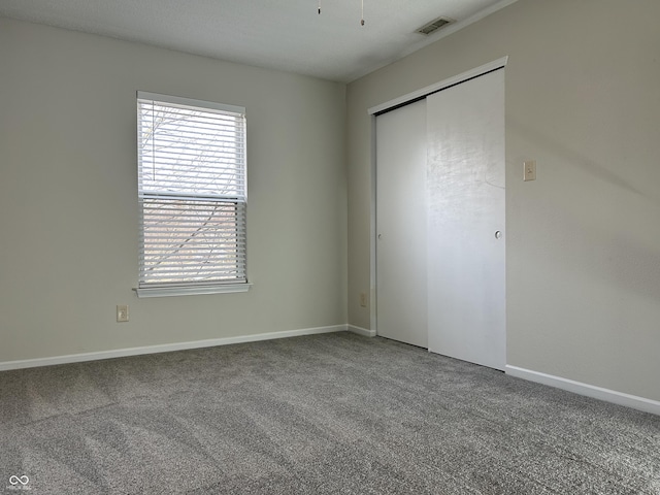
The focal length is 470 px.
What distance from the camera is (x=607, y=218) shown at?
2502mm

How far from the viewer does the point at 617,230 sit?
246cm

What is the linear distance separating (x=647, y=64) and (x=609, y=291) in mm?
1152

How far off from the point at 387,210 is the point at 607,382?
2169 mm

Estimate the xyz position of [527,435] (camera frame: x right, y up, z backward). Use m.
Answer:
(0.86, -0.82, -2.06)

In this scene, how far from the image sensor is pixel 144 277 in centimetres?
362

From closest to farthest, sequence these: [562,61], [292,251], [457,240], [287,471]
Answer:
[287,471]
[562,61]
[457,240]
[292,251]

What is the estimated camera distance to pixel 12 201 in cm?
319

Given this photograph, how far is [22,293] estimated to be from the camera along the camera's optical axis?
322cm

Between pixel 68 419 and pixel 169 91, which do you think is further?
pixel 169 91

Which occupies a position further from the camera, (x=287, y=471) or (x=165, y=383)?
(x=165, y=383)

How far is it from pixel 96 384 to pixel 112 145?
5.67 feet

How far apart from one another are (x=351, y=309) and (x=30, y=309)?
103 inches

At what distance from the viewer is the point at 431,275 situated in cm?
363

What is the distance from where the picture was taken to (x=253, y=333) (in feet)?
13.5

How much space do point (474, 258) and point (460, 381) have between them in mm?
870

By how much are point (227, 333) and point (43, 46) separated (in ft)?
8.20

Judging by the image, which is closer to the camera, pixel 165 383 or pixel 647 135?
pixel 647 135

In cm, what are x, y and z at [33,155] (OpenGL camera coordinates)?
(-205, 64, -326)

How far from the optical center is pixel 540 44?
2818 mm

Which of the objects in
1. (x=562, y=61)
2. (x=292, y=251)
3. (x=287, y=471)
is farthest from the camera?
(x=292, y=251)

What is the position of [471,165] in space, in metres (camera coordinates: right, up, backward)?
(0.99, 0.57, -3.29)

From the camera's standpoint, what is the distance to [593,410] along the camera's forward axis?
2365mm
